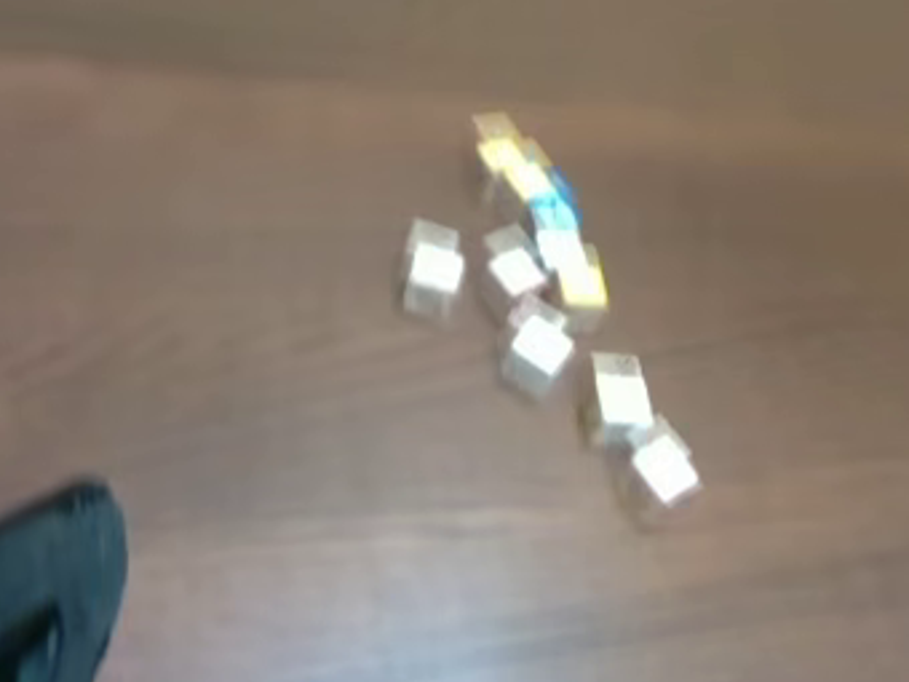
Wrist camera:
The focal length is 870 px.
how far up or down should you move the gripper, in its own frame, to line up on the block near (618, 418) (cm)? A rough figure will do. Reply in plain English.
For the arm to point straight at the block near (618, 418), its up/down shift in the gripper frame is 25 cm down.

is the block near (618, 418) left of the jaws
No.

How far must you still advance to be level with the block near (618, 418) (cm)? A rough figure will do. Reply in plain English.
The forward offset of the block near (618, 418) from the gripper's fingertips along the gripper's pointing direction is 33 cm.

